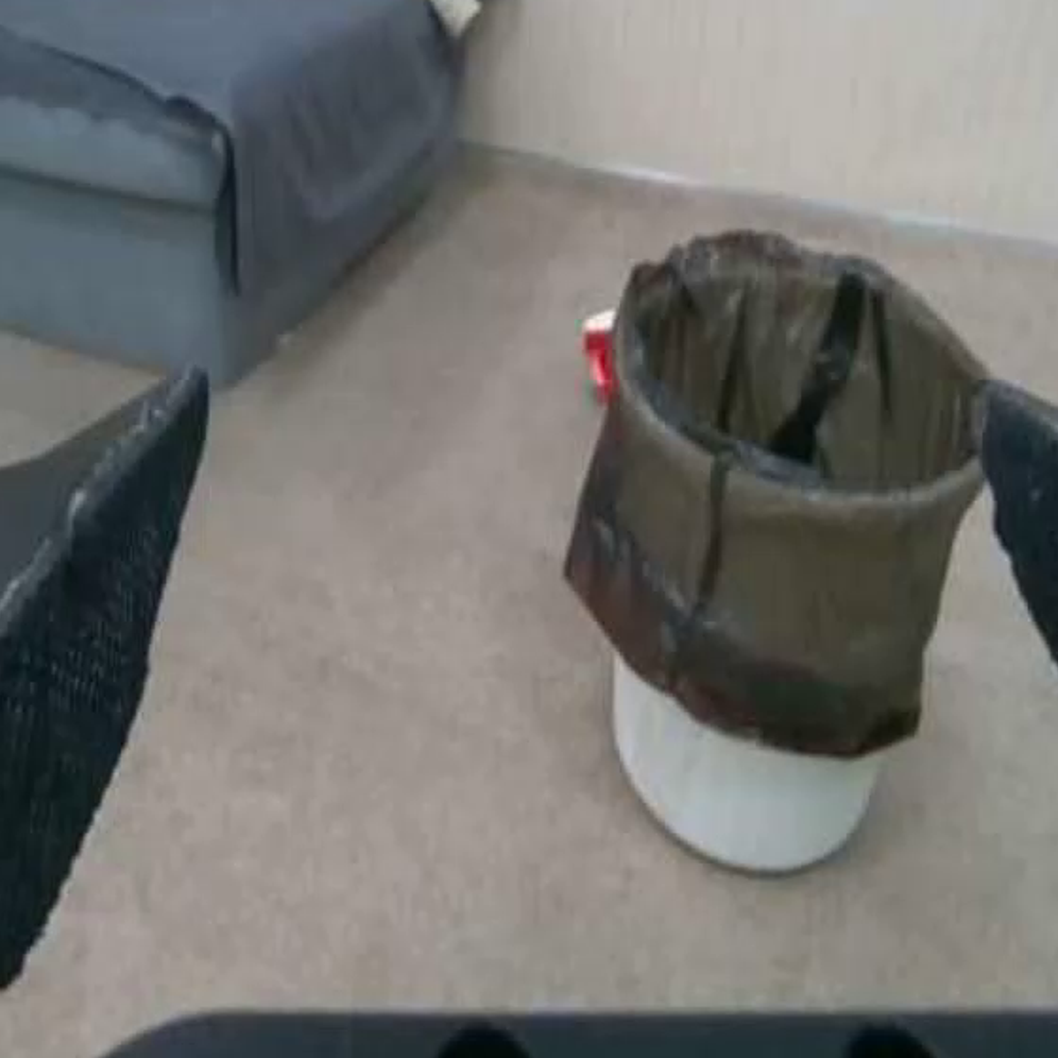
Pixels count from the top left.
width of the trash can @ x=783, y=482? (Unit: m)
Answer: roughly 0.226 m
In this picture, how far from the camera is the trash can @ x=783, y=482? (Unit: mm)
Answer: Looks like 505 mm.
